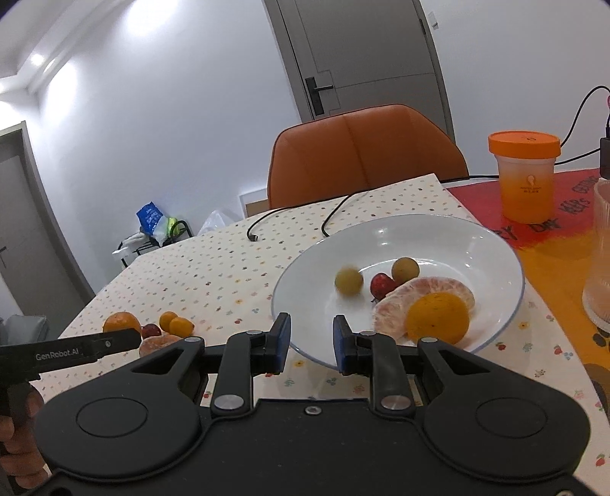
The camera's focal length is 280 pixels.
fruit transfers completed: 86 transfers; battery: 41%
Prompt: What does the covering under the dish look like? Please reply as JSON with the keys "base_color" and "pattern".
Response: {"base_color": "cream", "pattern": "small scattered colorful prints"}

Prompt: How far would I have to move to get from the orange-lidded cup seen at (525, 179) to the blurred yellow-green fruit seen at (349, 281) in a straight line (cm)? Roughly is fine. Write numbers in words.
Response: Twenty-four centimetres.

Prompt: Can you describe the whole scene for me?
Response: A black gripper reaches over a table where pieces of fruit sit in a wide white dish, with more fruit lying to the left. A cup with a bright lid stands on the right, and a brown chair is behind the table. White walls and grey doors fill the background.

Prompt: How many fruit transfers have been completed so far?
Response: So far, 86 transfers have been completed.

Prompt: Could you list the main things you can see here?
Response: Fruit, white dish, lidded cup, chair, cables, doors, black gripper

